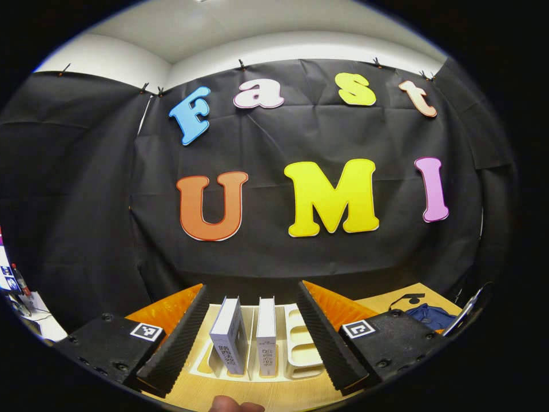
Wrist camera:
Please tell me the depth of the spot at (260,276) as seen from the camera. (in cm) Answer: The camera is 61 centimeters from the spot at (260,276).
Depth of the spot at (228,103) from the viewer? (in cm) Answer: Looks like 64 centimeters.
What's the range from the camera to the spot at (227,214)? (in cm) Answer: Around 62 centimeters.
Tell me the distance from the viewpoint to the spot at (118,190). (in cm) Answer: Roughly 58 centimeters.
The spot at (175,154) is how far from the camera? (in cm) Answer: I'd say 66 centimeters.
